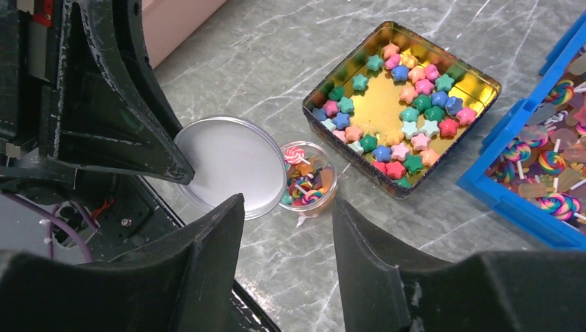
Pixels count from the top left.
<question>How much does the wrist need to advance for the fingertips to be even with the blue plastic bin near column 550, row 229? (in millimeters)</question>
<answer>54</answer>
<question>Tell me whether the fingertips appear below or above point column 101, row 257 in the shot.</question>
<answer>above</answer>
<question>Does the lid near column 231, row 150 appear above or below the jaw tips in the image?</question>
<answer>above</answer>
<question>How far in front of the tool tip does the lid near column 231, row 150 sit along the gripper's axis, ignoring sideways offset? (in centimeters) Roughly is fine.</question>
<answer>6</answer>
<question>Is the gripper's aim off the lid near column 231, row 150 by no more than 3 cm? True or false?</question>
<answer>false</answer>
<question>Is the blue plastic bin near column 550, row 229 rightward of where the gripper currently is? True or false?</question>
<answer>true</answer>
